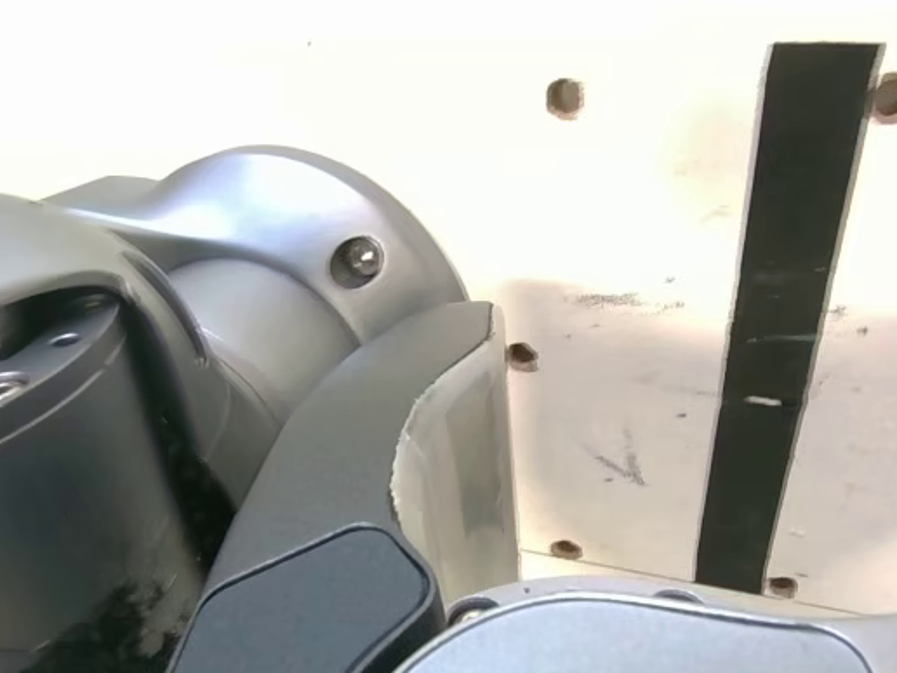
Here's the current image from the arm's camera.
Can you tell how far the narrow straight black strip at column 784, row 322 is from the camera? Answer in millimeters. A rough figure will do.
161 mm
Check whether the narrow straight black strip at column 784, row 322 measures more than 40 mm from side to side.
no
